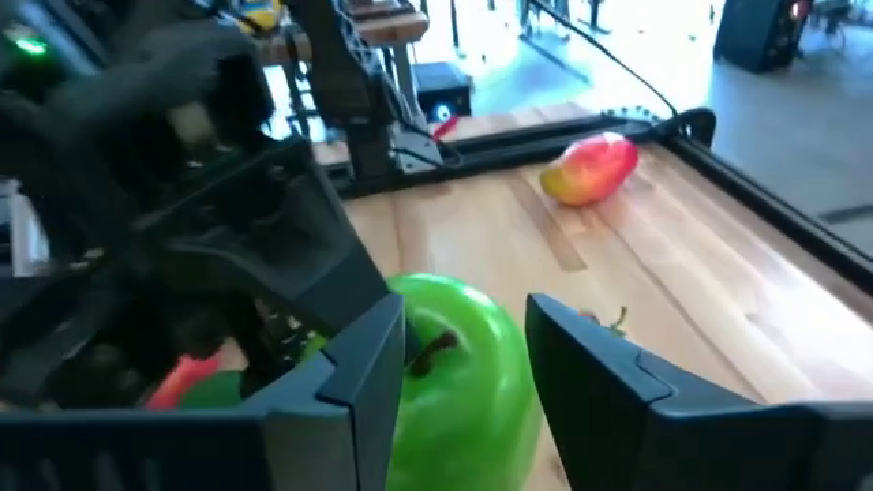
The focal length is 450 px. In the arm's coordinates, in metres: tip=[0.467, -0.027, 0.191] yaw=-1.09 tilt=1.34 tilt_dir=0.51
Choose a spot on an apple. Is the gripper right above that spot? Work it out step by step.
Apple: pixel (457, 371)
Spot straight below the gripper: (484, 391)
Gap right in the picture ≈ -0.007 m
Gap up in the picture ≈ 0.006 m
Picture right, in the arm's axes = (cos(yaw), sin(yaw)) = (cos(-1.09), sin(-1.09)) = (0.462, -0.887)
Picture up, in the arm's axes = (-sin(yaw), cos(yaw)) = (0.887, 0.462)
Move = gap right × picture right + gap up × picture up = -0.007 × (0.462, -0.887) + 0.006 × (0.887, 0.462) = (0.002, 0.009) m
Goal = tip + move = (0.467, -0.027) + (0.002, 0.009) = (0.469, -0.018) m
Length of the move = √(0.002² + 0.009²) = 0.009 m
Lined up (within 0.02 m)? 0.009 < 0.02, so yes
